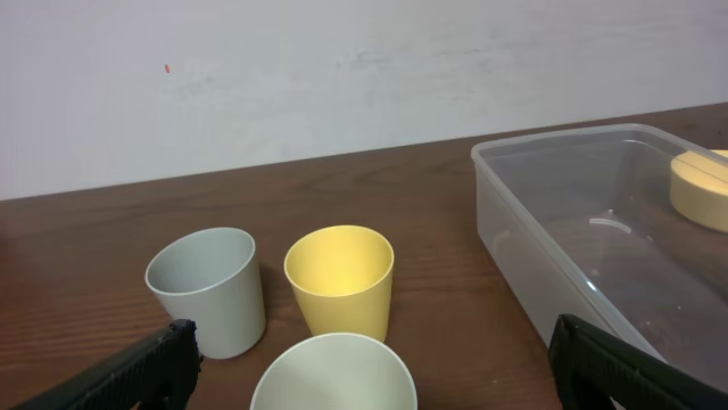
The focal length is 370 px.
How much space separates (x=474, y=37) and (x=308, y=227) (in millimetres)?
359

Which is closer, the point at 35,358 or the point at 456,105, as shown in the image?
the point at 35,358

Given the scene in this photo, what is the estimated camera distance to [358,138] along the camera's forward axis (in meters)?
0.58

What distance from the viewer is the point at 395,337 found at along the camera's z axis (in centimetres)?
29.7

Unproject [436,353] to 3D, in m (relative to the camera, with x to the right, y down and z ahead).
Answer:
(0.053, 0.113, 0.281)

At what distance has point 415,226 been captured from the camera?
1.382ft

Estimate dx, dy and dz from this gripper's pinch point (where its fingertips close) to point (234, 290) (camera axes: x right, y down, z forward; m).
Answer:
(-0.091, 0.026, 0.162)

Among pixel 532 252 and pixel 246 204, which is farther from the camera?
pixel 246 204

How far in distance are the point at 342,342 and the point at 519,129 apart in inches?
20.64

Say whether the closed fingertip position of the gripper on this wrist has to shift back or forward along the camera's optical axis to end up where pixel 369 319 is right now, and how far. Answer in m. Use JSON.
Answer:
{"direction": "forward", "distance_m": 0.161}

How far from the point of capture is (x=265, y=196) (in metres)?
0.51

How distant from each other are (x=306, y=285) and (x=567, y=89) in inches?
20.94

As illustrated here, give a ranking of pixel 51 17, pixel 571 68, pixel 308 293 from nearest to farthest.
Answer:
pixel 308 293 → pixel 51 17 → pixel 571 68

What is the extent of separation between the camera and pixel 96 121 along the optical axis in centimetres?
52.6

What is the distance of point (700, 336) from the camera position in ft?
0.90

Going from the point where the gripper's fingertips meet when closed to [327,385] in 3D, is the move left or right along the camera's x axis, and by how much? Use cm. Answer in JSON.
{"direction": "left", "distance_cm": 2.2}

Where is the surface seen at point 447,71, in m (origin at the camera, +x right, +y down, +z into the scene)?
(0.120, -0.199, 0.546)

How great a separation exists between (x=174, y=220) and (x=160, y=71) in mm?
207

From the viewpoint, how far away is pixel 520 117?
59.9cm

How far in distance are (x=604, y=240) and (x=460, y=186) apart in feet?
0.58

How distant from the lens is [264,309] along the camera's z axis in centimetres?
33.4

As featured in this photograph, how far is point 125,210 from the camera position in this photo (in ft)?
1.67

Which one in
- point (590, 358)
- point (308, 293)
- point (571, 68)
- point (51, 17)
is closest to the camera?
point (590, 358)

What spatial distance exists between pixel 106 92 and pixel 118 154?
0.303 feet

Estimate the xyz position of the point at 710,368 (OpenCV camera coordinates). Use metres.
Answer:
(0.236, 0.111, 0.252)

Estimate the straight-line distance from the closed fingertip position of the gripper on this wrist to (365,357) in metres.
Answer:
0.12

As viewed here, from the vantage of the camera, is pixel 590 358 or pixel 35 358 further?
pixel 35 358
